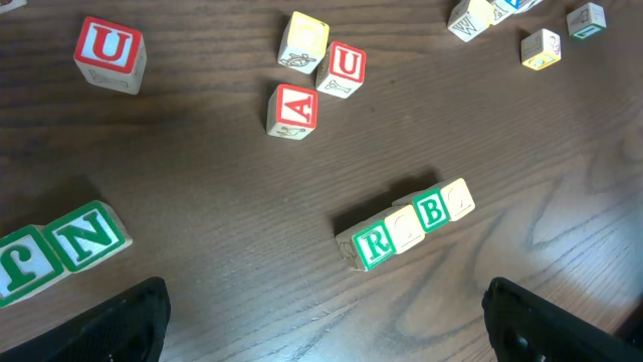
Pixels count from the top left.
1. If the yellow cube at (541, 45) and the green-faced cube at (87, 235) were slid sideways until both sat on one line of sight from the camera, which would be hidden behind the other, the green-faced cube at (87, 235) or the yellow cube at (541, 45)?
the yellow cube
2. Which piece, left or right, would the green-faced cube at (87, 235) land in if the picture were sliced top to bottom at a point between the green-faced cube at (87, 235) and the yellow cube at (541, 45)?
left
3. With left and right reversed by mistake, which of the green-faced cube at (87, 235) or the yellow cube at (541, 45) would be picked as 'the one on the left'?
the yellow cube
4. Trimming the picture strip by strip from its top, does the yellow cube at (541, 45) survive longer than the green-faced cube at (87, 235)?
no
